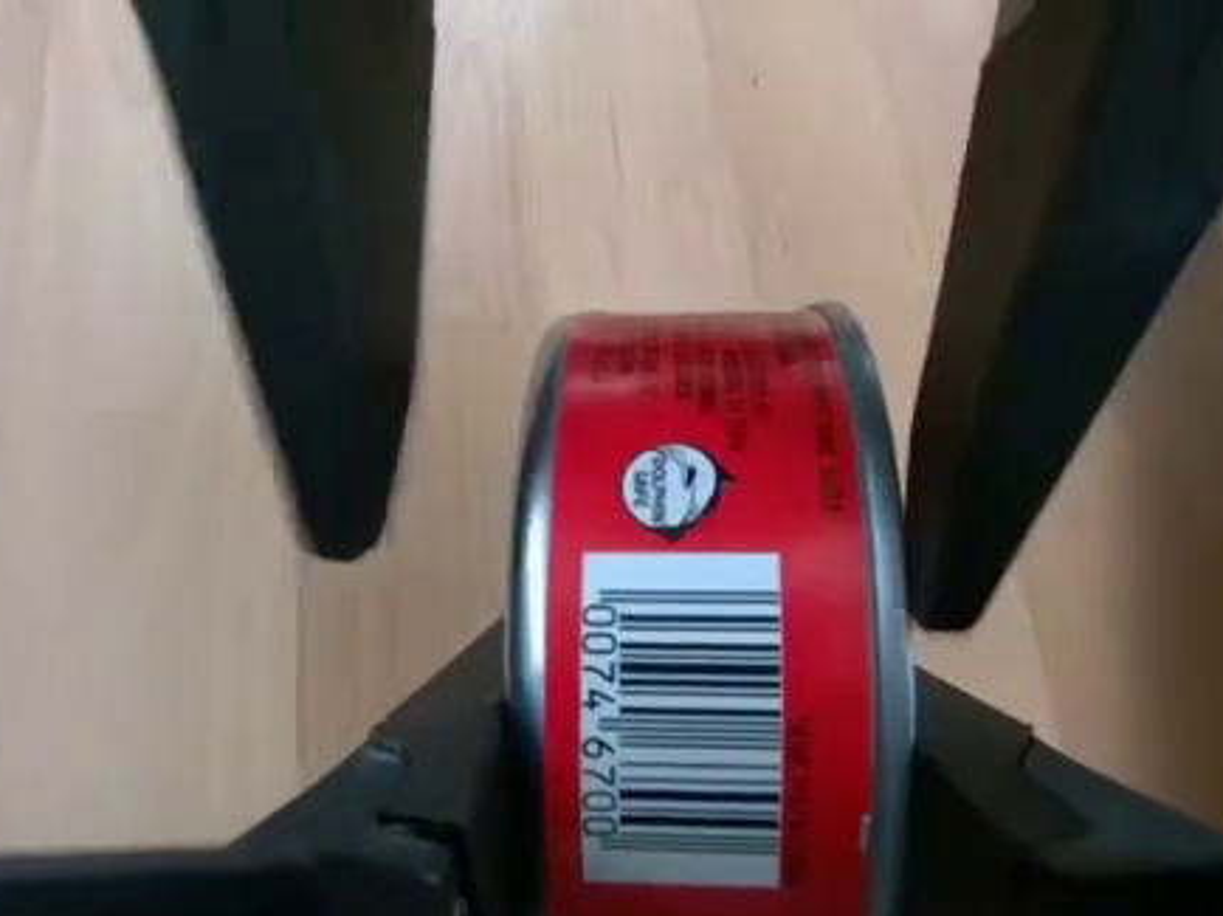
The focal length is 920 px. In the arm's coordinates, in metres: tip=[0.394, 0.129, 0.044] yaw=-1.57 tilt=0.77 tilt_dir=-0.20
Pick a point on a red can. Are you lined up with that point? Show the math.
Red can: pixel (708, 672)
Spot straight below the gripper: (681, 660)
Error right in the picture ≈ -0.008 m (as if seen from straight overhead; perspective puts the point's pixel right of the landing spot)
Error up in the picture ≈ -0.009 m
Picture right, in the arm's axes = (cos(yaw), sin(yaw)) = (cos(-1.57), sin(-1.57)) = (0.001, -1.000)
Picture up, in the arm's axes = (-sin(yaw), cos(yaw)) = (1.000, 0.001)
Move = error right × picture right + error up × picture up = -0.008 × (0.001, -1.000) + (-0.009) × (1.000, 0.001) = (-0.009, 0.008) m
Goal = tip + move = (0.394, 0.129) + (-0.009, 0.008) = (0.385, 0.137) m
Distance to move = √((-0.009)² + 0.008²) = 0.012 m
Lined up (within 0.02 m)? 0.012 < 0.02, so yes
